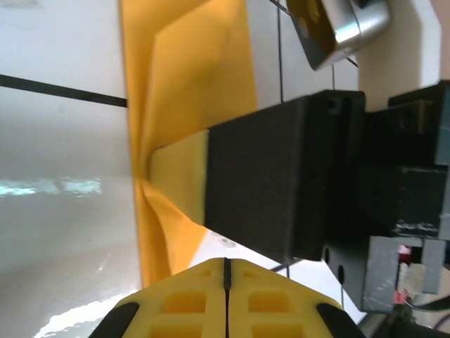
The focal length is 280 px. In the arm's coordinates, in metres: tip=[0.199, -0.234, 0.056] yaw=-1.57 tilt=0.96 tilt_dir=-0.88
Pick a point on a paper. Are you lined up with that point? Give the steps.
Paper: at (190, 78)
Going straight down, the gripper lands at: (148, 251)
Offset right in the picture ≈ 0.021 m
Offset up in the picture ≈ 0.087 m
Picture right, in the arm's axes = (cos(yaw), sin(yaw)) = (cos(-1.57), sin(-1.57)) = (0.001, -1.000)
Picture up, in the arm's axes = (-sin(yaw), cos(yaw)) = (1.000, 0.001)
Move = offset right × picture right + offset up × picture up = 0.021 × (0.001, -1.000) + 0.087 × (1.000, 0.001) = (0.087, -0.021) m
Target = tip + move = (0.199, -0.234) + (0.087, -0.021) = (0.286, -0.255) m
Length of the move = √(0.087² + (-0.021)²) = 0.089 m
Lined up (within 0.02 m)? 0.089 ≥ 0.02, so no
